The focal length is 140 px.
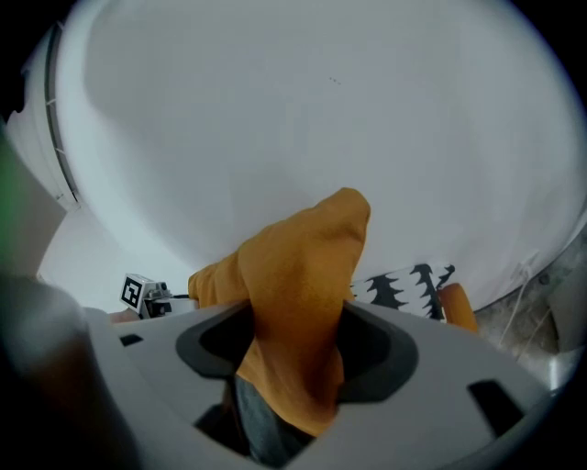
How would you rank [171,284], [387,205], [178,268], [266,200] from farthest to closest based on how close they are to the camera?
[171,284] > [178,268] > [266,200] > [387,205]

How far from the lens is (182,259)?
0.319 m

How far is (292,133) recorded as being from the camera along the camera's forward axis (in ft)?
0.338

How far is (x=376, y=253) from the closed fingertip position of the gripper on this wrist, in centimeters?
12.2

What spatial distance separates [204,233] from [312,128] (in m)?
0.220

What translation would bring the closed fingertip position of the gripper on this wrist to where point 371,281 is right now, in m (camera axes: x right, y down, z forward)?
(0.124, 0.019, 0.082)

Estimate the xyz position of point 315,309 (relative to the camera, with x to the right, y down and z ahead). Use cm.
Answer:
(1.3, 4.7, 7.8)

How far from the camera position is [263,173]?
0.428 ft

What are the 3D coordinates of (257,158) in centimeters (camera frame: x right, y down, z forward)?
(-3.6, -7.3, 12.3)

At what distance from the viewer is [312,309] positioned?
7.8 cm

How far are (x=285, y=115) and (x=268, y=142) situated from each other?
0.029m

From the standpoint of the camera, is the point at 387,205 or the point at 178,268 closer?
the point at 387,205

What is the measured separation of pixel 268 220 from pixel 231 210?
0.172ft

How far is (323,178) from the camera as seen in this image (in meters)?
0.121

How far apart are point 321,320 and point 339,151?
128 millimetres

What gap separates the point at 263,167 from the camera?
0.417 feet

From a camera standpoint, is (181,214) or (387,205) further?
(181,214)

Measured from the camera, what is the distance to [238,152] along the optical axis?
0.404 ft

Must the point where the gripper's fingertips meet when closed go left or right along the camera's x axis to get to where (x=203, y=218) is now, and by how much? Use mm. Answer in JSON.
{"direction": "left", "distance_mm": 133}

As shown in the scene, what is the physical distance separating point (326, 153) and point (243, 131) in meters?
0.080

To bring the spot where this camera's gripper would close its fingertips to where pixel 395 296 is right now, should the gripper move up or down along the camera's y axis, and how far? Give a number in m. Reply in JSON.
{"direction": "down", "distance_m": 0.033}

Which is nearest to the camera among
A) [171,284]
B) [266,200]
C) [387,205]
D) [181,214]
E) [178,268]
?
[387,205]

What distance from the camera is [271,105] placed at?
0.297 ft

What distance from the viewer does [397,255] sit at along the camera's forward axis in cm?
15.0

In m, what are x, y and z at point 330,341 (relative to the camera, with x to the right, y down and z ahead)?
(0.025, 0.074, 0.079)

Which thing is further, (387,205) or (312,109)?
(387,205)

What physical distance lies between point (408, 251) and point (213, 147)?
0.258m
